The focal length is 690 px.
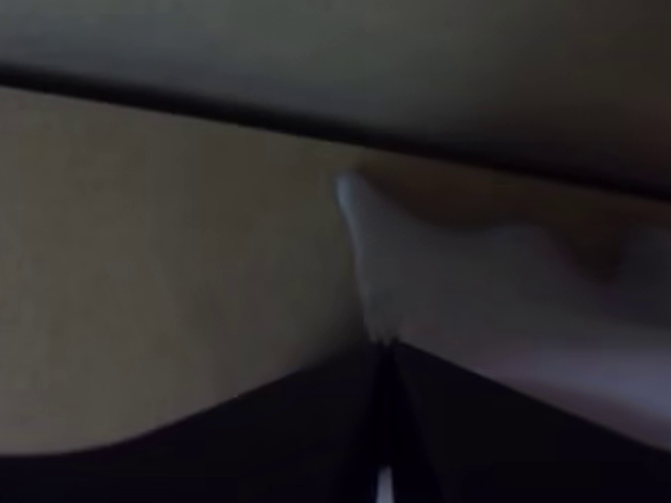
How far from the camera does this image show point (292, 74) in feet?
0.83

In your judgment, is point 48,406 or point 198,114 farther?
point 198,114

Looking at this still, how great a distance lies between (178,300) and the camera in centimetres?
22.9

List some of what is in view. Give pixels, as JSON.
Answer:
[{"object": "cloth", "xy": [592, 318]}]

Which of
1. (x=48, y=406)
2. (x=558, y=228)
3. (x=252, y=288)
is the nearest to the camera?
(x=48, y=406)

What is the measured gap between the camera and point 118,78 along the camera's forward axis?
26.2 cm

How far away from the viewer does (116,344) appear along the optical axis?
219 millimetres

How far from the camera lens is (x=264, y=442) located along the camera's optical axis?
6.4 cm

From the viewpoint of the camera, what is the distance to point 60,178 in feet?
0.76

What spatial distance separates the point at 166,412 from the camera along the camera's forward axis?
0.21 m

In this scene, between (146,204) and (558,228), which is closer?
(146,204)

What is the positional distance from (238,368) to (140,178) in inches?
2.96

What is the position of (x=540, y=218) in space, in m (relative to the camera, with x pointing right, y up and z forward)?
(0.081, 0.012, 0.268)

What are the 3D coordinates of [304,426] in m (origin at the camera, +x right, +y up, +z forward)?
(-0.003, -0.018, 0.069)

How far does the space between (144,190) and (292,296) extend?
0.06m

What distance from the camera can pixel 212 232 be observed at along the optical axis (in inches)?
9.40

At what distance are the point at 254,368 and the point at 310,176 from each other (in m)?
0.07

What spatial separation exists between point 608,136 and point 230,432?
247 mm
